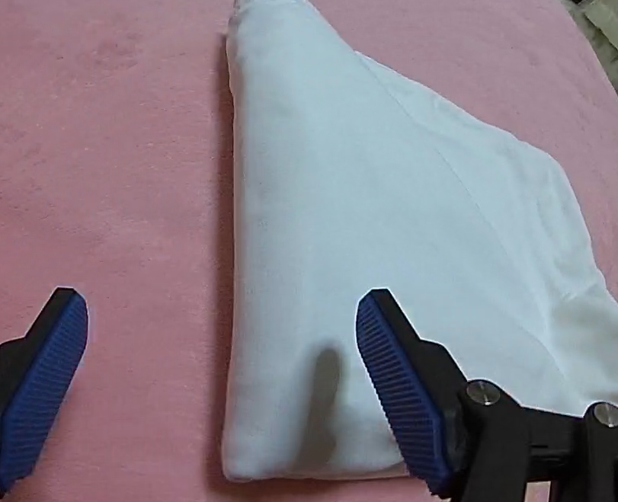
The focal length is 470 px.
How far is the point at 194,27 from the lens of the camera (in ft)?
0.809

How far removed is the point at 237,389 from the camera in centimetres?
14.5

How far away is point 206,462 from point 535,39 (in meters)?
0.575

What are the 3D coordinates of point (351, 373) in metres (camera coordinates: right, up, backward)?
(0.015, -0.040, -0.149)

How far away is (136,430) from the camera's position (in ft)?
0.477

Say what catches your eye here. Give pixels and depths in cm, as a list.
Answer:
- white garment [371,239]: 17.4 cm

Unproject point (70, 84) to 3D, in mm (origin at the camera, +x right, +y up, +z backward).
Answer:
(-112, 78, -192)

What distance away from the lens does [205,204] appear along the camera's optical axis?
197mm

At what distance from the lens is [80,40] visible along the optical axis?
8.11 inches

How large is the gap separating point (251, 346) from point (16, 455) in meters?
0.088

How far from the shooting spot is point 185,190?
7.72 inches

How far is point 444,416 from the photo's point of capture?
80 millimetres

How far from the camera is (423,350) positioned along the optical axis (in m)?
0.099

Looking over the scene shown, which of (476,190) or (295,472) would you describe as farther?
(476,190)

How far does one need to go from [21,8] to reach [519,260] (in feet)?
1.060

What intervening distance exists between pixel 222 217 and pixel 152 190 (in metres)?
0.032

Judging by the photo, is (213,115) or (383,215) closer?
(383,215)

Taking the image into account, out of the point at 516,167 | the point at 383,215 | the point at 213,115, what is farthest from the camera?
the point at 516,167
